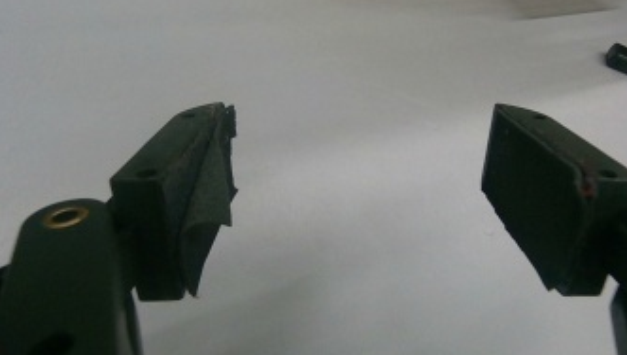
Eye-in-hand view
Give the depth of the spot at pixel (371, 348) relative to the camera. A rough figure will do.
12 centimeters.
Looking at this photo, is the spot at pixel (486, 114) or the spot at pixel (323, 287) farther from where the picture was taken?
The spot at pixel (486, 114).
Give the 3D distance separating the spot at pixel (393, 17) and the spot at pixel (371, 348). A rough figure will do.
19 centimeters.
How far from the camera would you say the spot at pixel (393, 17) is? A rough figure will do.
24 centimeters.
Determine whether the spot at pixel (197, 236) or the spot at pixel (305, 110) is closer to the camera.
The spot at pixel (197, 236).
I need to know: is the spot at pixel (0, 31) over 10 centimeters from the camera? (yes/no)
Yes.
